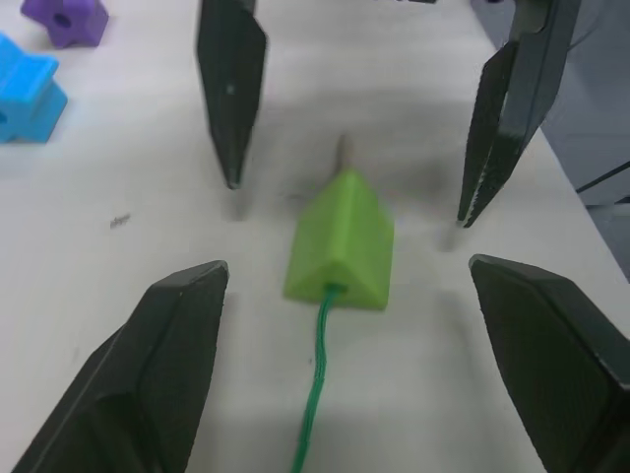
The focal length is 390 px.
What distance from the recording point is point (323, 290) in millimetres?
111

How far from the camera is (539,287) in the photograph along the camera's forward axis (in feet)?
0.239

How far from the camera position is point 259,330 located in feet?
0.383

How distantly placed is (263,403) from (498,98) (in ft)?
0.338

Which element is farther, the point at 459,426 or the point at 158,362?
the point at 459,426

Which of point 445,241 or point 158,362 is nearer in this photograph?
point 158,362

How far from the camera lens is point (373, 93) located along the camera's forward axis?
176mm

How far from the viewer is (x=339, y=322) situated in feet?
0.386

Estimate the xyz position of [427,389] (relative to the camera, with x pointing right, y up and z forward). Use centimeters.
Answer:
(3.1, -4.2, 10.6)

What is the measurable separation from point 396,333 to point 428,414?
23 millimetres

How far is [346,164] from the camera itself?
0.152m

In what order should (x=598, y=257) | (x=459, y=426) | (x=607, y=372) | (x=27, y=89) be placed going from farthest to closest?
(x=27, y=89) > (x=598, y=257) > (x=459, y=426) > (x=607, y=372)

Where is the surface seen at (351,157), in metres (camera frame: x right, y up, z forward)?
(0.015, 0.031, 0.154)

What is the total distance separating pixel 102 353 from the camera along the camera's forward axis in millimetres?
64

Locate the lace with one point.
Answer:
(313, 405)

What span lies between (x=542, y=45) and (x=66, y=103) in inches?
7.68

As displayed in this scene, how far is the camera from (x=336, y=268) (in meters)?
0.102

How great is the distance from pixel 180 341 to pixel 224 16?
0.291 ft
